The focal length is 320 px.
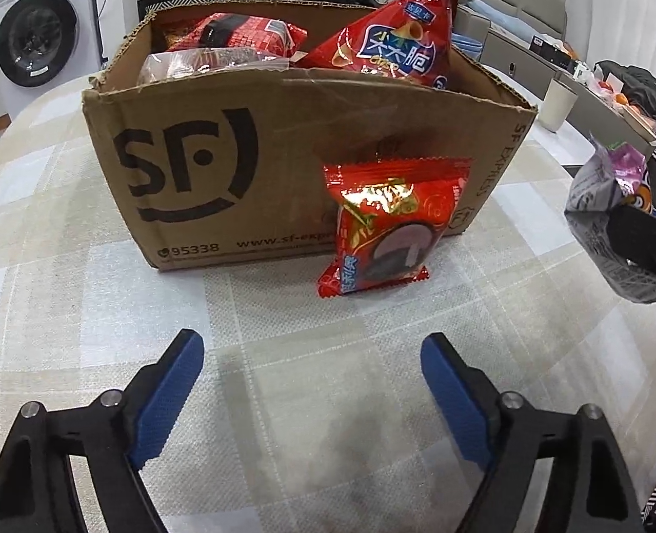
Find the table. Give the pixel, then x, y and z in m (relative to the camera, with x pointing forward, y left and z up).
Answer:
(64,245), at (0.216, 0.240, 0.017)

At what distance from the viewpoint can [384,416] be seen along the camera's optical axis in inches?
7.12

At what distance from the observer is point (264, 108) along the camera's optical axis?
12.0 centimetres

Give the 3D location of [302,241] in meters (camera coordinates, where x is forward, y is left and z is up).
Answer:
(0.215, 0.017, 0.017)

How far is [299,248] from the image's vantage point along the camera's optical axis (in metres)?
0.222

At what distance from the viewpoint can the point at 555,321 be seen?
0.234 meters

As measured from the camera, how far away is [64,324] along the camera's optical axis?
0.181 m

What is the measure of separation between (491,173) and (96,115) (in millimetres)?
233

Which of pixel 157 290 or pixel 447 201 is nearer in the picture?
pixel 447 201

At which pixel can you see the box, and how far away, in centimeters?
[229, 173], 14.8 centimeters

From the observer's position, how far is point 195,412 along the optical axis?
16.8cm

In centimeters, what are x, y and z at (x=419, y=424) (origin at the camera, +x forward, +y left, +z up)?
(17.9, -5.9, -10.1)

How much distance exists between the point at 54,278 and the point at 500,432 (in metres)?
0.313

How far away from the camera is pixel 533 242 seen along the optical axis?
28.6 cm

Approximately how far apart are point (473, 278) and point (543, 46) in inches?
83.18

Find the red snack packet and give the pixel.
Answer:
(388, 230)

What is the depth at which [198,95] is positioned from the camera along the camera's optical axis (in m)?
0.106

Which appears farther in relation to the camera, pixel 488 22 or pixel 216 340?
pixel 488 22

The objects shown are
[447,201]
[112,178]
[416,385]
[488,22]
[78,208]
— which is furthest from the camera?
[488,22]

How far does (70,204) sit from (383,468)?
0.358 meters
